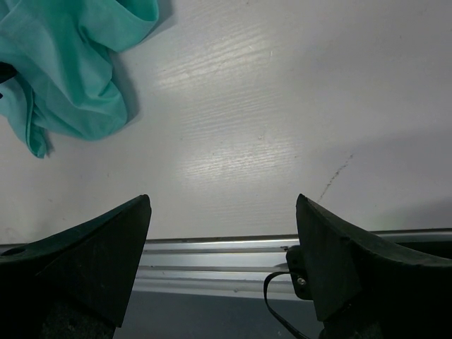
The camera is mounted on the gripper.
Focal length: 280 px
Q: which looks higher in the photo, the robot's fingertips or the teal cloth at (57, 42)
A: the teal cloth at (57, 42)
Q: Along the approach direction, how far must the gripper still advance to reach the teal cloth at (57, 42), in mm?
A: 196 millimeters
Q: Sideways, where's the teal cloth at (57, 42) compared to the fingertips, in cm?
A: 17.5 centimeters to the left
